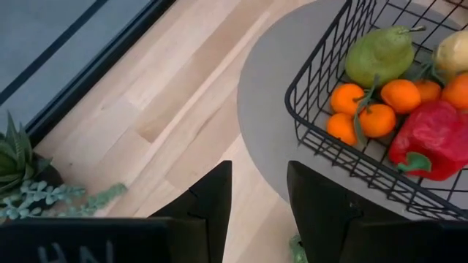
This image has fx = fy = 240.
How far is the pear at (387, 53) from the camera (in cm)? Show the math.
Physical size ≈ 6.5 cm
Edges: (376, 30), (398, 76)
Size in pixels = √((398 - 376)² + (76 - 30)²) = 51 px
Distance from the camera = focal length × physical size / size in pixels = 240 × 6.5 / 51 = 30.6 cm
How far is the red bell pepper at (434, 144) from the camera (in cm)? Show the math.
Physical size ≈ 8.3 cm
Edges: (416, 175), (455, 110)
Size in pixels = √((455 - 416)² + (175 - 110)²) = 76 px
Distance from the camera = focal length × physical size / size in pixels = 240 × 8.3 / 76 = 26.2 cm
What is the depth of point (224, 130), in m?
0.348
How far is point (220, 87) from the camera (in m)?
0.371
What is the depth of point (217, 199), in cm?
7.3
